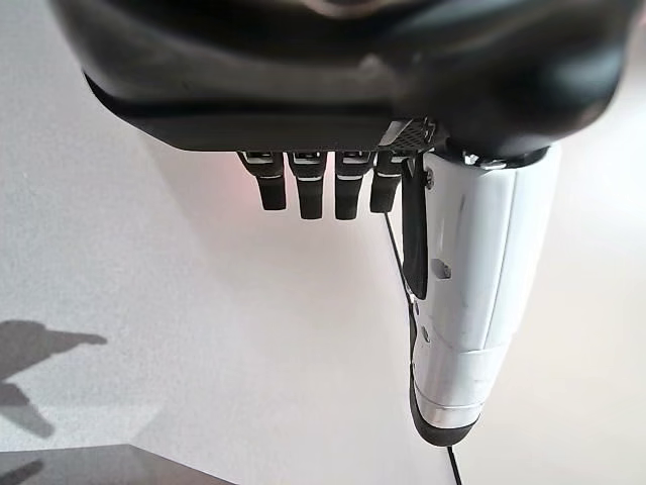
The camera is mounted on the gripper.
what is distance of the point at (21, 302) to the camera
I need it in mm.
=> 332 mm.
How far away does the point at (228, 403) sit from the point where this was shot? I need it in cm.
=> 46.9 cm.
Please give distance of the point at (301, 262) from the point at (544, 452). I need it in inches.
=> 34.9 in.
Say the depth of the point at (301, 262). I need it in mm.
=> 723 mm.
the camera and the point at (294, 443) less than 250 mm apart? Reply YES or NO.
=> NO.
